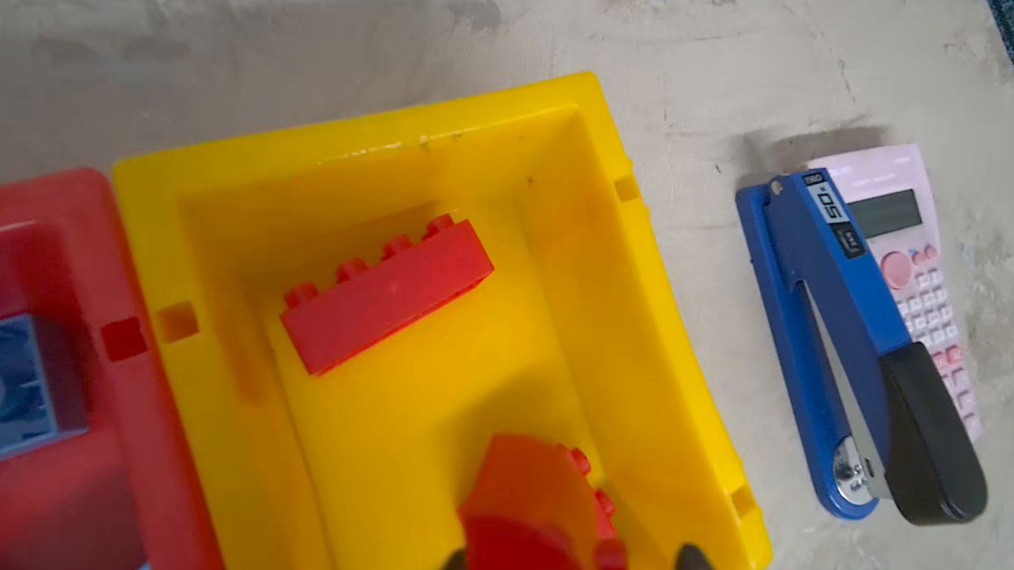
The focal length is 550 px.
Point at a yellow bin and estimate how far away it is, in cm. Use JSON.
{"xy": [337, 462], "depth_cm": 18.1}
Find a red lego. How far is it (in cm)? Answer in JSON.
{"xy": [341, 320], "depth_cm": 16.3}
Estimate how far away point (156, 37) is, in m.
0.192
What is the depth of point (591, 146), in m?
0.156
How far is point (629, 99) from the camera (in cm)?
25.9
